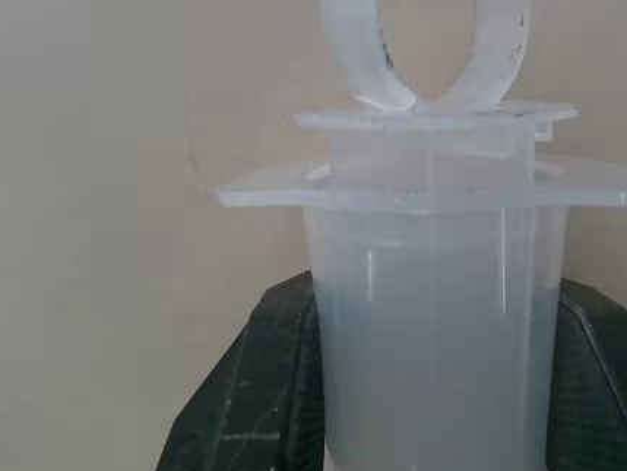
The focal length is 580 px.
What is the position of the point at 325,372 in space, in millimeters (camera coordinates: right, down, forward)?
(2, 20, 83)

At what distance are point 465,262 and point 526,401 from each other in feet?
0.071

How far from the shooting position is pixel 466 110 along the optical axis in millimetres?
73

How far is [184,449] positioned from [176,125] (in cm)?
5.8

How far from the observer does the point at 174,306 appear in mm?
96

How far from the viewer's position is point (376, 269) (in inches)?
2.90

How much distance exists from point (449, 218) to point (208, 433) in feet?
0.123

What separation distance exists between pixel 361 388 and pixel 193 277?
34 millimetres

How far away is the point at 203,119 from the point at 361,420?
56mm

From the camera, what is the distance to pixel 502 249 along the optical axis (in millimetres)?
70

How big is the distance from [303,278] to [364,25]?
3.8cm

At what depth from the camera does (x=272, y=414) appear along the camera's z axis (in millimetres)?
63

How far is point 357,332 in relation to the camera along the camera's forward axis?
0.077 metres

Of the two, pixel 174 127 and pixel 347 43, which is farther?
pixel 174 127

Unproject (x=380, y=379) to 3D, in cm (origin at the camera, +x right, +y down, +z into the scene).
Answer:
(0.9, 1.9, 7.6)

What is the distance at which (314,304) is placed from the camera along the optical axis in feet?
0.273

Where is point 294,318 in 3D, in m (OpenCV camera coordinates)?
(-0.002, 0.011, 0.079)

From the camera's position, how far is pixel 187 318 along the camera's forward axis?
0.094 m

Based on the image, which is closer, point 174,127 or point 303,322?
point 303,322

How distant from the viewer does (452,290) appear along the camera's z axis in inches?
2.79
